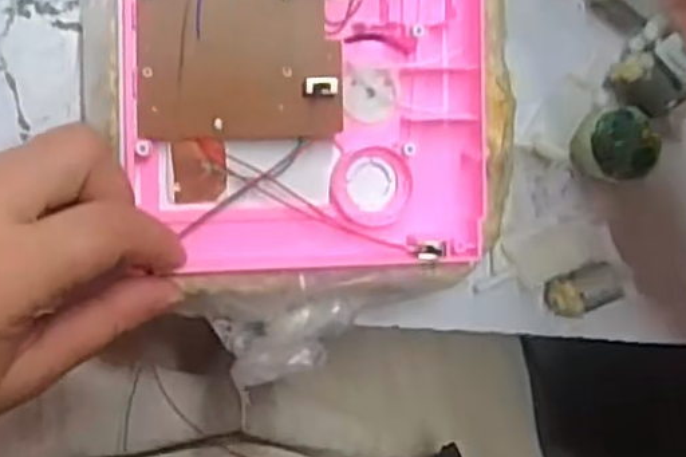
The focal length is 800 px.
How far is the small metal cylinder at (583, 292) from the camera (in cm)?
34.3
